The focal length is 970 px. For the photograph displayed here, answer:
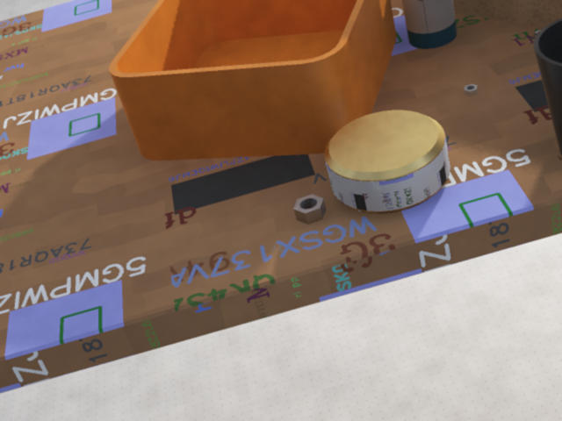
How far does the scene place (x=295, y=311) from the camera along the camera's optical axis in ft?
5.065

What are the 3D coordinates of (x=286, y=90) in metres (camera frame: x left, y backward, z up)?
(-0.004, -0.717, 0.089)

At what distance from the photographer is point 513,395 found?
1.308m

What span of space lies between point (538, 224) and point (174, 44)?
1.265 ft

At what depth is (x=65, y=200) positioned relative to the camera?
2.544 feet

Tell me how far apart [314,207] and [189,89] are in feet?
0.478

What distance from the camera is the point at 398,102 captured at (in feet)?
2.559

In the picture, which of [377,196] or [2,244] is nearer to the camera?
[377,196]

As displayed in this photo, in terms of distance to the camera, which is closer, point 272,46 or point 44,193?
point 44,193

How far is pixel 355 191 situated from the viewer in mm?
659

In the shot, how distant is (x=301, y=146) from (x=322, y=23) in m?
0.201

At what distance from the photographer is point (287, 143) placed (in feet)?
2.450

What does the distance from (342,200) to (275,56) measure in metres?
0.254

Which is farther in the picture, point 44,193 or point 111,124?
point 111,124

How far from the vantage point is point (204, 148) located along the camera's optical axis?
0.771 metres

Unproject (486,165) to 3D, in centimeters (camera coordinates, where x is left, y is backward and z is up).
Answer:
(-14.5, -68.4, 3.2)

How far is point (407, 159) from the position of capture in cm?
64.9
